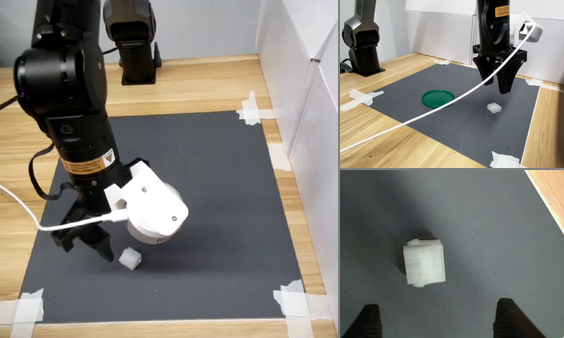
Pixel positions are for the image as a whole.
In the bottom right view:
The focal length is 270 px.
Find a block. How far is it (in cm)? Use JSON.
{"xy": [425, 262], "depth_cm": 16.3}
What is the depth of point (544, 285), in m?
0.191
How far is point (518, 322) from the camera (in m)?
0.099
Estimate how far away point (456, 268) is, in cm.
17.8
